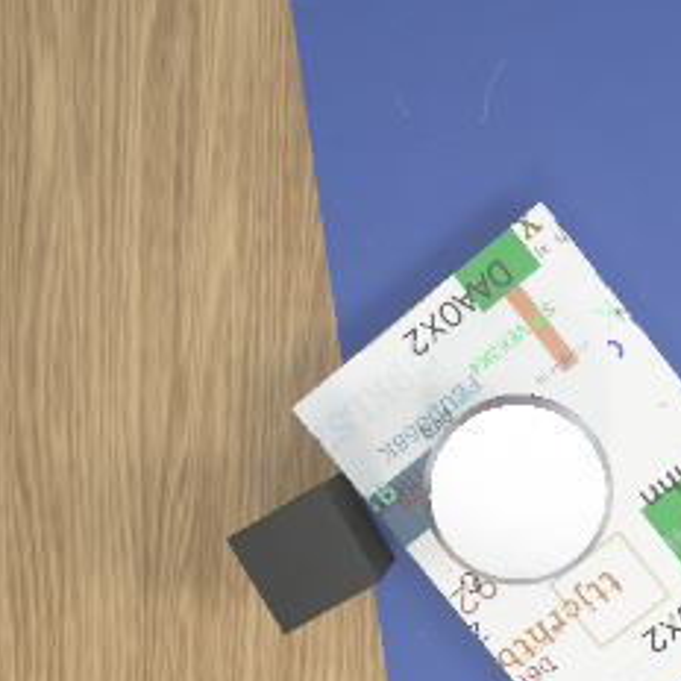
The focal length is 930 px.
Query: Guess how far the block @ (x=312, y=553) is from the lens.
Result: 41.1 cm
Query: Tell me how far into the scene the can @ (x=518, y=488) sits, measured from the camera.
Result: 39.7 cm
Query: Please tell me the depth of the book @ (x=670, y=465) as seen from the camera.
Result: 41.7 cm
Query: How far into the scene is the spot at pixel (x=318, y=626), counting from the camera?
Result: 46.3 cm
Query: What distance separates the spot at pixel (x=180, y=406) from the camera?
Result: 47.9 cm
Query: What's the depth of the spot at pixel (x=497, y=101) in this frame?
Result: 45.0 cm
